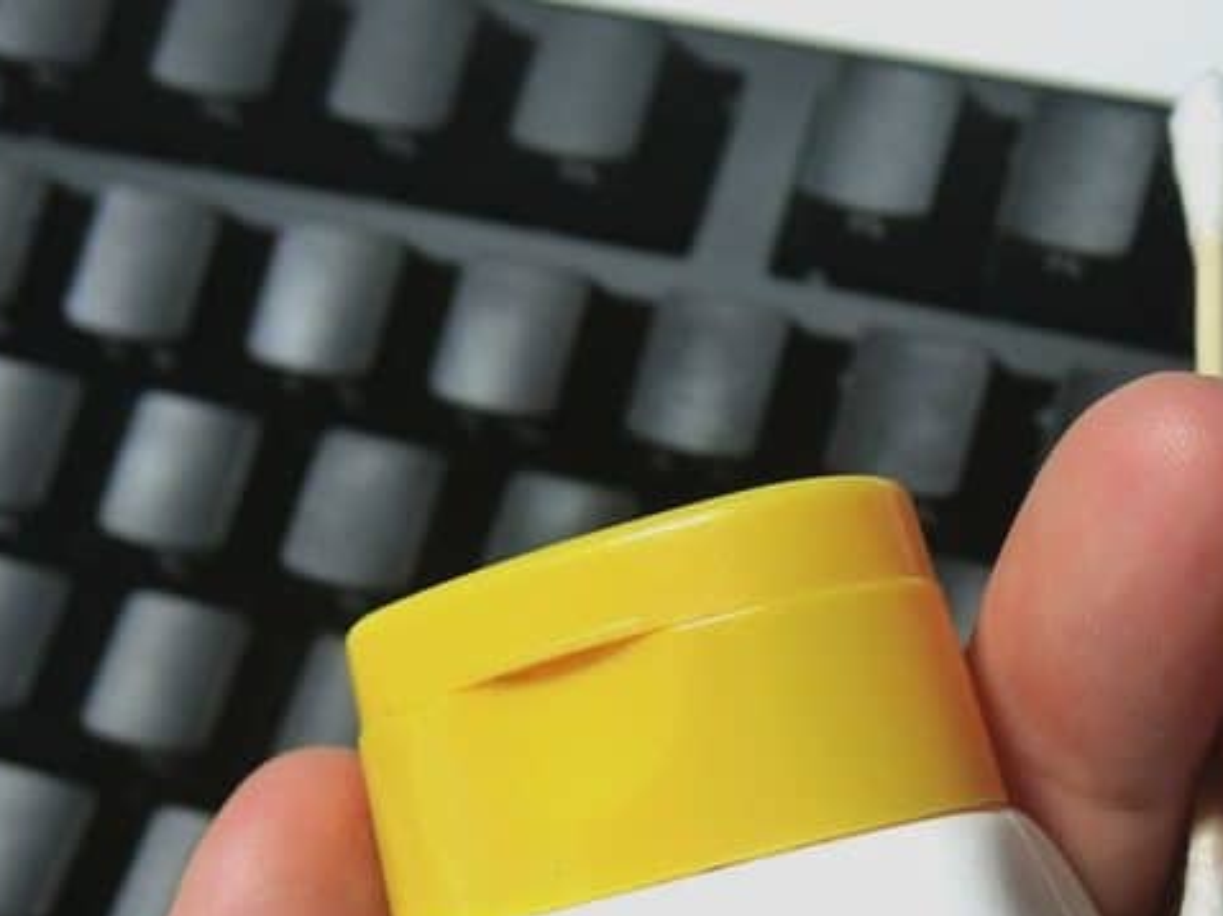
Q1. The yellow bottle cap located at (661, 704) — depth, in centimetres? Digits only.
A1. 20.6

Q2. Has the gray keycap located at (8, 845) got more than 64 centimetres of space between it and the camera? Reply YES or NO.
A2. NO

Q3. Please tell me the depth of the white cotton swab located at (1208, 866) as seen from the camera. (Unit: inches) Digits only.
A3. 8.7

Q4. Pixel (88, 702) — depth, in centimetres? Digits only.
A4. 27.6

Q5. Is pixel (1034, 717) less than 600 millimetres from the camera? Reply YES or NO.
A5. YES

